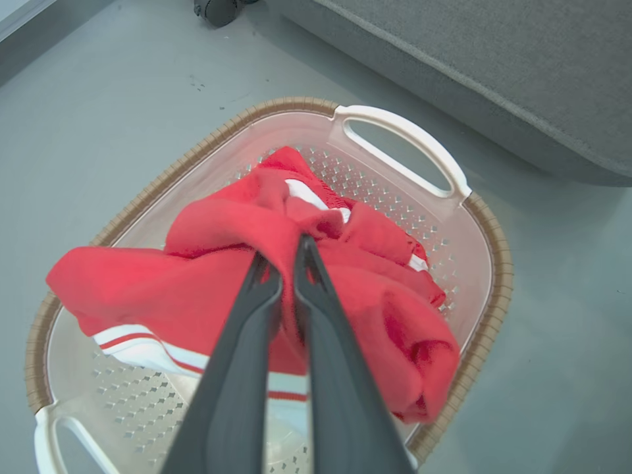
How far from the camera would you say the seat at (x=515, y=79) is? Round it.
approx. 29 cm

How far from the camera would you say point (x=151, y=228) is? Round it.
approx. 24 cm

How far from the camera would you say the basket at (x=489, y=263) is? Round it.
approx. 25 cm

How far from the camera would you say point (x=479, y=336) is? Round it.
approx. 24 cm

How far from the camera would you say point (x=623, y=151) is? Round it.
approx. 28 cm

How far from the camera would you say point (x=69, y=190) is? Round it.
approx. 41 cm

